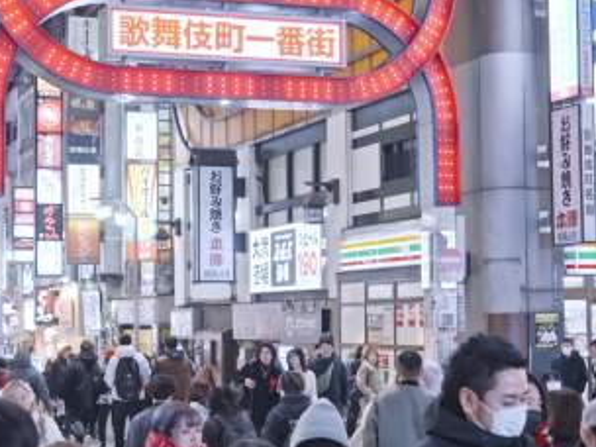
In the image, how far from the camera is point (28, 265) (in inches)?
2952

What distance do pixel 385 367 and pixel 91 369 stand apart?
10115 mm

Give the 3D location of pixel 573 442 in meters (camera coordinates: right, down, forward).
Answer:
(1.50, 1.19, 7.84)

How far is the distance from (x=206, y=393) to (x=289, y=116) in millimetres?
26290

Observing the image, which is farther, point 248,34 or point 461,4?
point 461,4

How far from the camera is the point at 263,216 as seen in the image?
41.9 metres

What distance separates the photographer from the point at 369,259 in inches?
1297

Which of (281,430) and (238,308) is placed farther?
(238,308)

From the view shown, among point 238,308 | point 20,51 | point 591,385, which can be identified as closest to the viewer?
point 20,51

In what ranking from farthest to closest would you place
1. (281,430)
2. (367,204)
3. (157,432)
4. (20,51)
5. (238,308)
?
1. (238,308)
2. (367,204)
3. (20,51)
4. (281,430)
5. (157,432)

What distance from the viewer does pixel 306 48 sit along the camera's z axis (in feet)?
75.2

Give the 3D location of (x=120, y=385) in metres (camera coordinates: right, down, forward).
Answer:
(-2.62, 2.39, 21.15)

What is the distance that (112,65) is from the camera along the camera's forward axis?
21756mm

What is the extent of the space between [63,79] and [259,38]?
130 inches

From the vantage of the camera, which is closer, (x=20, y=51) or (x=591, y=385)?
(x=20, y=51)

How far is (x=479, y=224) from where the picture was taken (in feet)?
93.3

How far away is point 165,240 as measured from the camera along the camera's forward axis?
46.9 m

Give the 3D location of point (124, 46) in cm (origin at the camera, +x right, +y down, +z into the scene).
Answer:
(-262, -268, 2164)

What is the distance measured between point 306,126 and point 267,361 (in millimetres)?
18890

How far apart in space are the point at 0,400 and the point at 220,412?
589 cm

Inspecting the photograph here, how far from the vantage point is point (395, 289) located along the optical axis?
32550 millimetres

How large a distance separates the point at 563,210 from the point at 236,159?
15.7 meters

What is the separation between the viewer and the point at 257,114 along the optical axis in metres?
41.2
